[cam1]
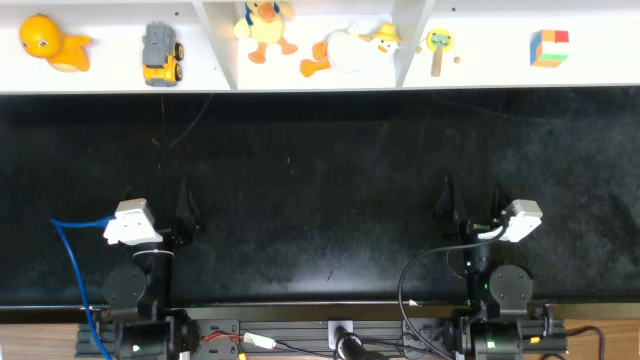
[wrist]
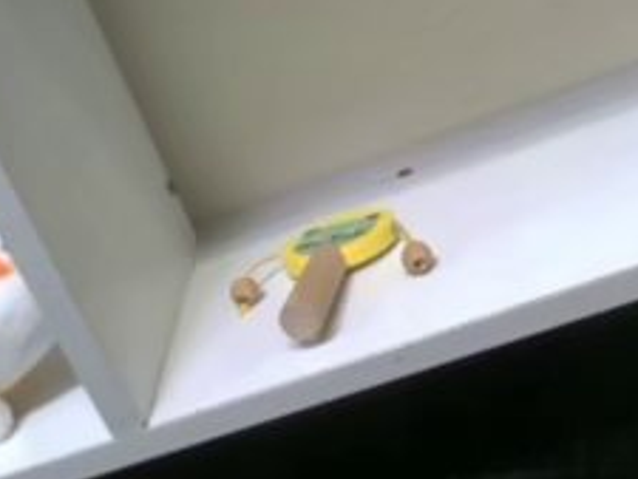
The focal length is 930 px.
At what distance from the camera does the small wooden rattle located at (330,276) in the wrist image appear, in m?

About 0.362 m.

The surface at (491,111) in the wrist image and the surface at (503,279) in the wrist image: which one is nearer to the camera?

The surface at (503,279) in the wrist image.

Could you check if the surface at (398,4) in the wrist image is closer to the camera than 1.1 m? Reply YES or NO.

YES.

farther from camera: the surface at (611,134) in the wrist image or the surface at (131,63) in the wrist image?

The surface at (131,63) in the wrist image.

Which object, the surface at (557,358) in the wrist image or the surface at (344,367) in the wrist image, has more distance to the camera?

The surface at (557,358) in the wrist image.

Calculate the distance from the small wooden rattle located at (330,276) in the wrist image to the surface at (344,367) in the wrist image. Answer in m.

About 0.058 m.

